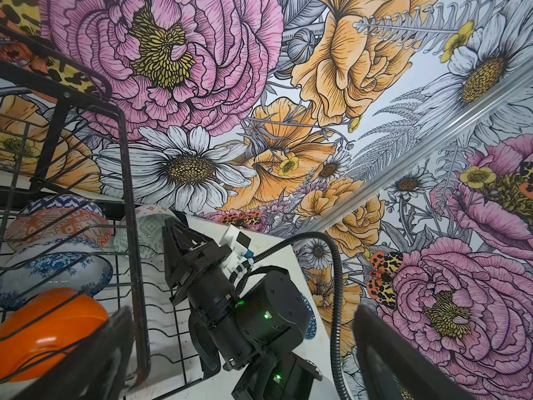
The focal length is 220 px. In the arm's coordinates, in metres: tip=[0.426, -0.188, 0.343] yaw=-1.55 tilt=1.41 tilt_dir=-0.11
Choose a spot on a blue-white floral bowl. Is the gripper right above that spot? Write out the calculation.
Blue-white floral bowl: pixel (89, 272)
Going straight down, the gripper lands at: (152, 373)
Offset right in the picture ≈ -0.053 m
Offset up in the picture ≈ 0.146 m
Picture right, in the arm's axes = (cos(yaw), sin(yaw)) = (cos(-1.55), sin(-1.55)) = (0.021, -1.000)
Picture up, in the arm's axes = (-sin(yaw), cos(yaw)) = (1.000, 0.021)
Move = offset right × picture right + offset up × picture up = -0.053 × (0.021, -1.000) + 0.146 × (1.000, 0.021) = (0.145, 0.056) m
Target = tip + move = (0.426, -0.188) + (0.145, 0.056) = (0.571, -0.132) m
Distance to move = √(0.145² + 0.056²) = 0.155 m
Lined up (within 0.02 m)? 0.155 ≥ 0.02, so no
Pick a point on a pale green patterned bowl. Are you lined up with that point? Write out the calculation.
Pale green patterned bowl: pixel (151, 234)
Going straight down, the gripper lands at: (152, 373)
Offset right in the picture ≈ 0.012 m
Offset up in the picture ≈ 0.266 m
Picture right, in the arm's axes = (cos(yaw), sin(yaw)) = (cos(-1.55), sin(-1.55)) = (0.021, -1.000)
Picture up, in the arm's axes = (-sin(yaw), cos(yaw)) = (1.000, 0.021)
Move = offset right × picture right + offset up × picture up = 0.012 × (0.021, -1.000) + 0.266 × (1.000, 0.021) = (0.266, -0.006) m
Target = tip + move = (0.426, -0.188) + (0.266, -0.006) = (0.692, -0.194) m
Distance to move = √(0.266² + (-0.006)²) = 0.266 m
Lined up (within 0.02 m)? 0.266 ≥ 0.02, so no
